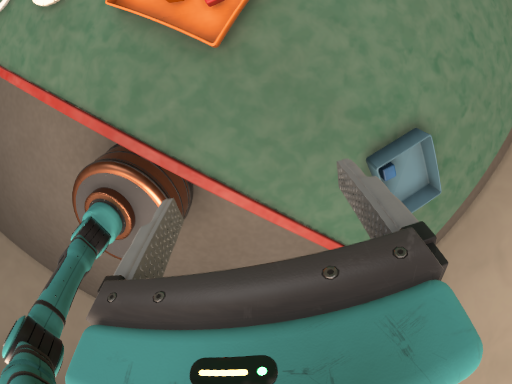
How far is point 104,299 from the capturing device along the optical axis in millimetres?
64

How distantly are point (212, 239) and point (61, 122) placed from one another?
4.406 feet

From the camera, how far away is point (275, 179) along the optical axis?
0.52 m

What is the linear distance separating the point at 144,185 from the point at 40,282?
240.7 centimetres

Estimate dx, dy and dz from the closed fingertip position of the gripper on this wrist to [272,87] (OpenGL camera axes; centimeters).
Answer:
(3.2, 20.1, -26.5)

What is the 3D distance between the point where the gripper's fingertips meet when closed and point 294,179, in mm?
375

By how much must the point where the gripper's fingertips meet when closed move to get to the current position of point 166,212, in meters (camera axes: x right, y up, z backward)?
(-0.056, -0.013, 0.014)

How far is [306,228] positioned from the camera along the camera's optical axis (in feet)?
1.88

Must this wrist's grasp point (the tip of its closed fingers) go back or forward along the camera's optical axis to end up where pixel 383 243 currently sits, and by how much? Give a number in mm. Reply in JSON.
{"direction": "back", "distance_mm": 94}

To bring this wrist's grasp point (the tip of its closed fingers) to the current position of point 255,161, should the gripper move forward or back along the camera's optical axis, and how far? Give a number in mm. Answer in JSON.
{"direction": "forward", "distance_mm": 342}

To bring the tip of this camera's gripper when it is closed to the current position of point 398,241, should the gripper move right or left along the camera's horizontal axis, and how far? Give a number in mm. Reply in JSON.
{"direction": "right", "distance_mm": 41}

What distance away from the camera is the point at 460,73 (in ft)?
1.21

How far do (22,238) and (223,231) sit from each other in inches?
96.63

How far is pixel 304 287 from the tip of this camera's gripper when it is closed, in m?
0.10

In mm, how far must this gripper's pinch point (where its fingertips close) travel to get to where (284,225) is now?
425

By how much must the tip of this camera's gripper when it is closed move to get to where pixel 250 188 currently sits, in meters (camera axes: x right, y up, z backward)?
(-0.012, 0.008, -0.374)

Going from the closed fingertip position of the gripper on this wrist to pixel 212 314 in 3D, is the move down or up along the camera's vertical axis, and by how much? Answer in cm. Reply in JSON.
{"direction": "down", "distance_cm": 3.1}

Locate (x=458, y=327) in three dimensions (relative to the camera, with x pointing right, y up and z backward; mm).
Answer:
(43, -29, -30)

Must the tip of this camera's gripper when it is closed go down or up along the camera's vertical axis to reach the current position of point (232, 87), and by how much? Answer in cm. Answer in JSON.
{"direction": "up", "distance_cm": 20.1}

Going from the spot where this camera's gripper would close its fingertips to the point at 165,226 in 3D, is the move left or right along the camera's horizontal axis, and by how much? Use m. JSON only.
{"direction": "left", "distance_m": 0.054}
